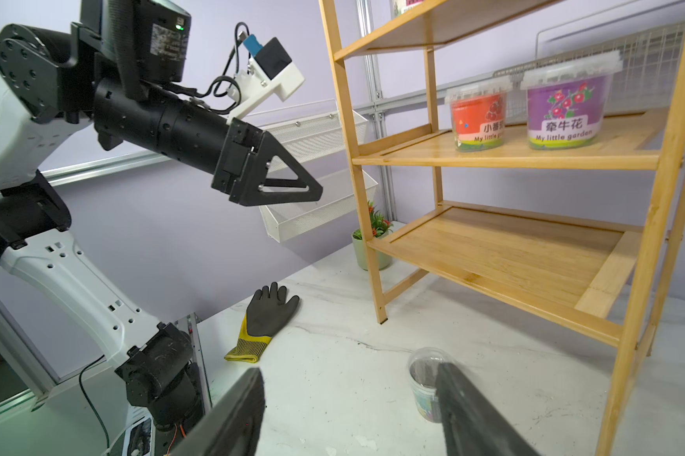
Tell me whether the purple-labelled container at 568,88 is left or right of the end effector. From what I can see, right.
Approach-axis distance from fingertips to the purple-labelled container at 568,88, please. 18.5 cm more.
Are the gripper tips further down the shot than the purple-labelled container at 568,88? Yes.
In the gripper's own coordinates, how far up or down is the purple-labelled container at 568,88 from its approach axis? Just 8.7 cm up.
